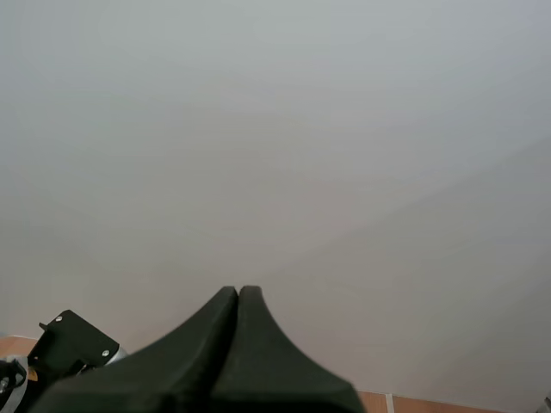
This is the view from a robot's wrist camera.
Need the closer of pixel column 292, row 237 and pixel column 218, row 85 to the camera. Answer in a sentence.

Pixel column 218, row 85 is in front.

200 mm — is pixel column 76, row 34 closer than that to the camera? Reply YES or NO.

NO

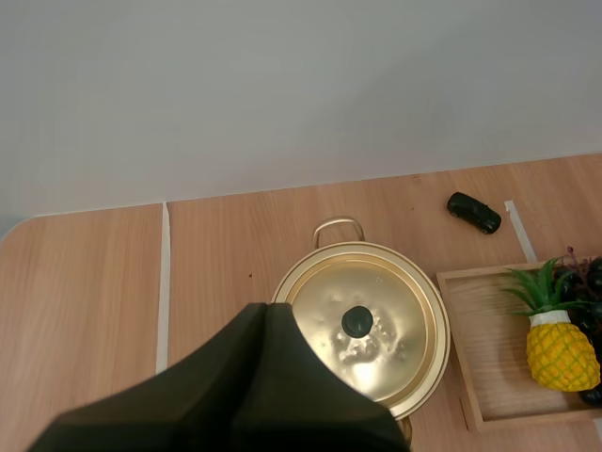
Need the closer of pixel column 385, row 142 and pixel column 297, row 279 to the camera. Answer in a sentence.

Pixel column 297, row 279 is in front.

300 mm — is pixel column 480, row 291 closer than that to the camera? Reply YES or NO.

NO

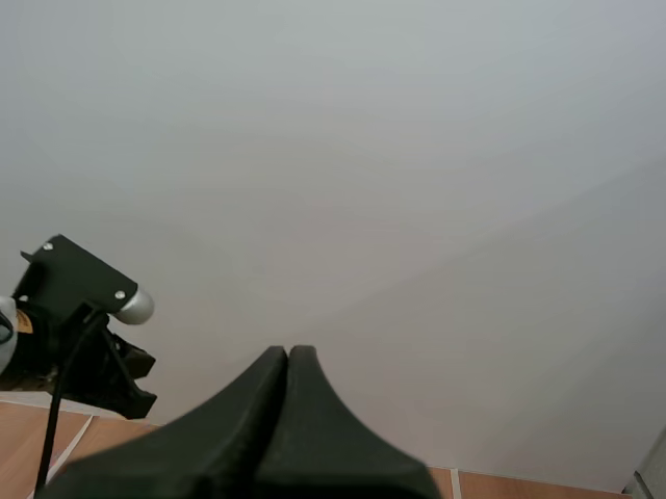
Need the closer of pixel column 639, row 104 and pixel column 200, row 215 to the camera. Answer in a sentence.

Pixel column 639, row 104 is in front.

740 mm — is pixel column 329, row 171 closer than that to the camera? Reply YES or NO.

YES

